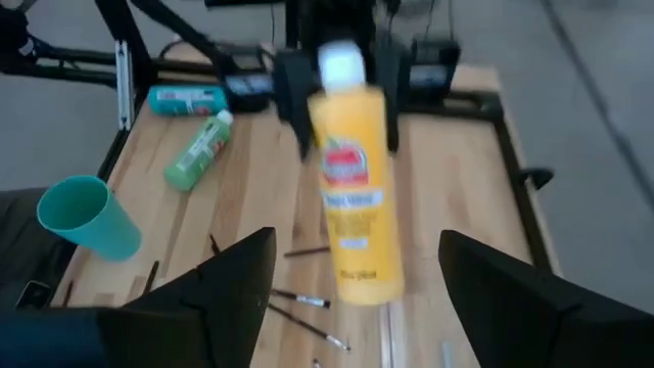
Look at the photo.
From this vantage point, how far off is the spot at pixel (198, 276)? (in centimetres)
Looks like 7.0 centimetres.
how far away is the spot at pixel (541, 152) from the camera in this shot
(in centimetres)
That's 189.0 centimetres.
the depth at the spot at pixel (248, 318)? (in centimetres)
Depth: 8.2 centimetres.
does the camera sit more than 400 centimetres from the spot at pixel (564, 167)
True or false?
false
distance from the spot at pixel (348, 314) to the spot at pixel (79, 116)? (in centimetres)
175.6 centimetres or so.
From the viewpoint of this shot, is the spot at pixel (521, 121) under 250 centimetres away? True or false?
true
